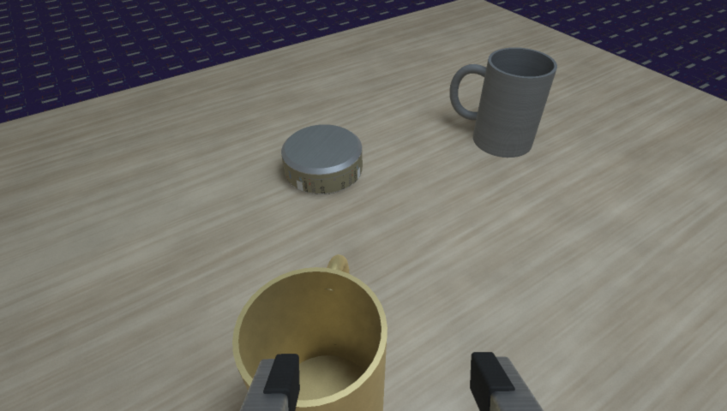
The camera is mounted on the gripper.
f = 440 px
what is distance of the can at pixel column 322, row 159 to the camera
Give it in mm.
440
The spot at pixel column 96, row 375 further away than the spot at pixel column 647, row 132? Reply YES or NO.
NO
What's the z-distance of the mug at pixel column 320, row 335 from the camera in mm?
302
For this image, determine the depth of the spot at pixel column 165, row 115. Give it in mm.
567
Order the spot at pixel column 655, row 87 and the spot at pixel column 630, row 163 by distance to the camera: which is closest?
spot at pixel column 630, row 163
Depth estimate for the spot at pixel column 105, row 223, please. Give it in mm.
428
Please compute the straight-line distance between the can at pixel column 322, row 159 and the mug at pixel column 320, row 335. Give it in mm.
194
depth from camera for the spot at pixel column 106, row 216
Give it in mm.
435
